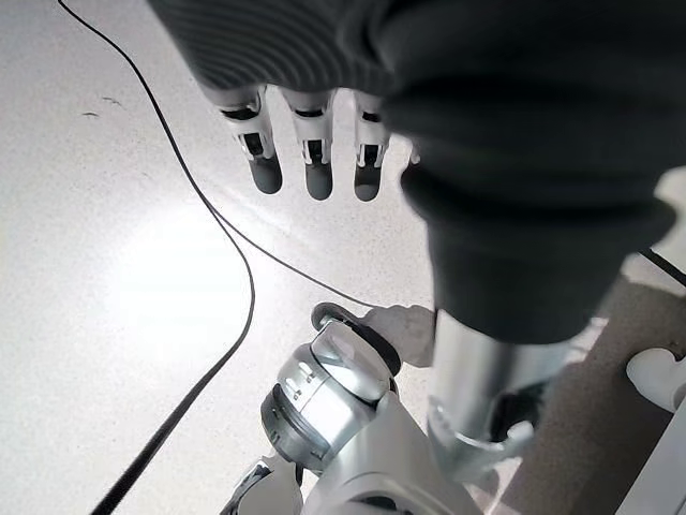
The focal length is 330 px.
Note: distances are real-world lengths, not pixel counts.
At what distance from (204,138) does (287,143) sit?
16.2 centimetres

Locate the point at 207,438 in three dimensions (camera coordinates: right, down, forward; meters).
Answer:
(-0.244, 0.285, 0.616)

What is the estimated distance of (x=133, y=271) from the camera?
24.99 inches

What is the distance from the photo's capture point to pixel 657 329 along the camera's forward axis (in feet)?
2.02

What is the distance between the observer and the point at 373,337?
60.1 cm

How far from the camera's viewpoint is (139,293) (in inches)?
24.92

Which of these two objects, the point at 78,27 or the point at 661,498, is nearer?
the point at 661,498

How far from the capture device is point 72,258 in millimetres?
645

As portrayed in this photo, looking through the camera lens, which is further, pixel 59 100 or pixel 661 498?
pixel 59 100

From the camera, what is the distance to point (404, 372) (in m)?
0.62

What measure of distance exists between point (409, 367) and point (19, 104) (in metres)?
0.95

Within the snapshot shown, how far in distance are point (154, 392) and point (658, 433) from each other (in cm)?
94.3

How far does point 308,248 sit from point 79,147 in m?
0.50

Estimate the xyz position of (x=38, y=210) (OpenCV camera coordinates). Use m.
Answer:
(-0.595, -0.148, 0.654)

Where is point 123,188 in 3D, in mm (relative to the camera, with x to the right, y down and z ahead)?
(-417, -189, 642)

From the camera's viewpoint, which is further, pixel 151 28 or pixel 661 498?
pixel 151 28

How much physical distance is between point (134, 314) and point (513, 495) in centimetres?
79.9

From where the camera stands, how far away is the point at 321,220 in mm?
630

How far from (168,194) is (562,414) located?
33.82 inches

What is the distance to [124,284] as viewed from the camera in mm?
635

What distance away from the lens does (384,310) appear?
0.63m
